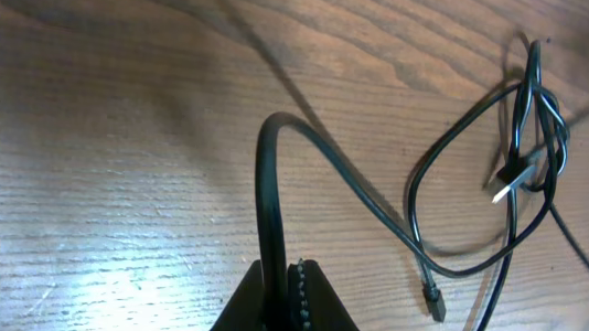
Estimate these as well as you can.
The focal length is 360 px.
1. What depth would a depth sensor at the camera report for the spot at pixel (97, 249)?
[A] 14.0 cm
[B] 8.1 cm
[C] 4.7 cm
A
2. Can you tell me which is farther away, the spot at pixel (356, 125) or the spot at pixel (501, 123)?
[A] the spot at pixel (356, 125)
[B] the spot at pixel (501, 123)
B
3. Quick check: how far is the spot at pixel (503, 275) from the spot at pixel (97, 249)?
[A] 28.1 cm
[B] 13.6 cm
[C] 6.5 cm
A
